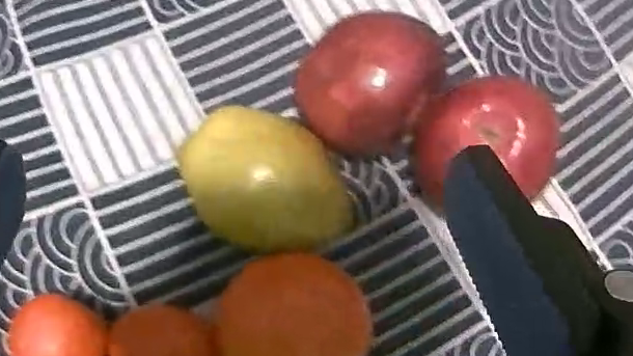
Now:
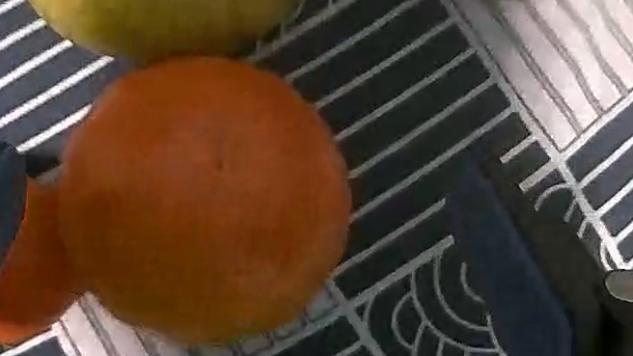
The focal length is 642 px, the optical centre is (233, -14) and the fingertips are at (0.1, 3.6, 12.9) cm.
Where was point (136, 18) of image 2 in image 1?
[269, 232]
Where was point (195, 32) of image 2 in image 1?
[299, 241]
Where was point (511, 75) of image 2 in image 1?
[463, 271]
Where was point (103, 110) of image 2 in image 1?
[241, 279]
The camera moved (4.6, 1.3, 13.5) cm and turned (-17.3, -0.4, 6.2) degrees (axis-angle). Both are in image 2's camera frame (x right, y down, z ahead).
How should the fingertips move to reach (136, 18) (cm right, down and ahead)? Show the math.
Same point in image 1: (269, 232)
Lens distortion: significant, but it mostly cancels in the depth
Without the rotation = (269, 232) rotated by (17.3, 0.4, -6.2) degrees = (286, 22)
Shift in x = 286 - 136 = 150 px
Pixels from centre = 286 - 233 = 53 px
Depth = (focal length × move right - pixels from centre × move ahead) / shift = (642 × 4.6 - 53 × 13.5) / 150 = (2953.2 - 715.5) / 150 = 2237.7 / 150 = 14.9 cm
Right of the camera = (x - centre x) × depth / focal length = (136 - 233) × 14.9 / 642 = -2.3 cm
Down from the camera = (y - centre y) × depth / focal length = (18 - (-14)) × 14.9 / 642 = 0.7 cm
From the fingertips = (right, down, depth) - fingertips = (-2.3, 0.7, 14.9) - (0.1, 3.6, 12.9) = (-2.4, -2.9, 2.0) cm
Between the fingers? no
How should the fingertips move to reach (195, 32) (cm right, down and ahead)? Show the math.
Same point in image 1: (299, 241)
Lens distortion: too large to triangulate
Depth ≈ 14.8 cm
Right of the camera = (x - centre x) × depth / focal length = (195 - 233) × 14.8 / 642 = -0.9 cm
Down from the camera = (y - centre y) × depth / focal length = (32 - (-14)) × 14.8 / 642 = 1.1 cm
From the fingertips = (right, down, depth) - fingertips = (-0.9, 1.1, 14.8) - (0.1, 3.6, 12.9) = (-1.0, -2.5, 1.9) cm
Between the fingers? no
